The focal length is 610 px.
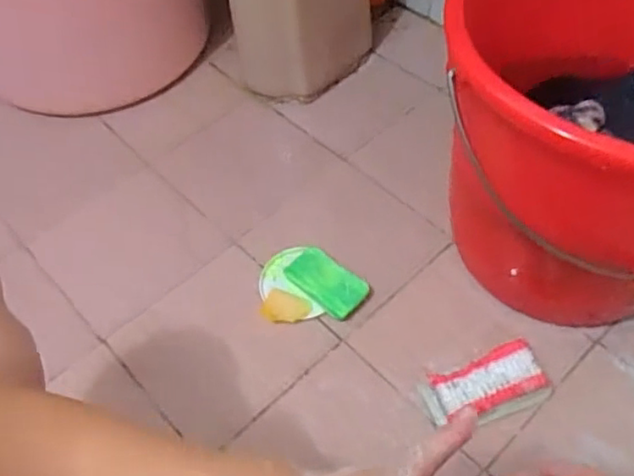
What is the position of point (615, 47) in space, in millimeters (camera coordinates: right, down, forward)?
(325, -208, 663)

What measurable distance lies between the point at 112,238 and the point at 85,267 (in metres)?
0.052

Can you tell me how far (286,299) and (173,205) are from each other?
0.746ft

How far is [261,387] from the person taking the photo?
677 millimetres

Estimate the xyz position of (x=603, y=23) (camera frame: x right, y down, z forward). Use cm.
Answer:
(30.5, -22.9, 65.0)

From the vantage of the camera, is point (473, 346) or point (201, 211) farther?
point (201, 211)

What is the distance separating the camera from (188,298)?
74.4cm

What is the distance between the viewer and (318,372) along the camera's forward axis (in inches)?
26.96

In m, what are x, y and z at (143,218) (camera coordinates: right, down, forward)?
(-0.235, -0.026, 0.824)

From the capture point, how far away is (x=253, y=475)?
1.158 feet

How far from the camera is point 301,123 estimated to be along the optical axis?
900mm

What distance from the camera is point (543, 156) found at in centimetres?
46.5

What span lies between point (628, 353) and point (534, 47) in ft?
1.172

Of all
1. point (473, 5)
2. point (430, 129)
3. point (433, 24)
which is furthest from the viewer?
point (433, 24)

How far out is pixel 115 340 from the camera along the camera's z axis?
714 mm

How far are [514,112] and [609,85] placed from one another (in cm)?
31.2

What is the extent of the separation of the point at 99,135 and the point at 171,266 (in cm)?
28.1

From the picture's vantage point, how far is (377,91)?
93.7 cm

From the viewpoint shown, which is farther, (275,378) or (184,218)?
(184,218)

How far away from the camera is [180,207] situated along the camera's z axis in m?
0.834

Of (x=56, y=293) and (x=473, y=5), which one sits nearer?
(x=473, y=5)

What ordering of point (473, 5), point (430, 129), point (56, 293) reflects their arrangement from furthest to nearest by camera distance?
1. point (430, 129)
2. point (56, 293)
3. point (473, 5)

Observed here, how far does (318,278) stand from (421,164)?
241mm
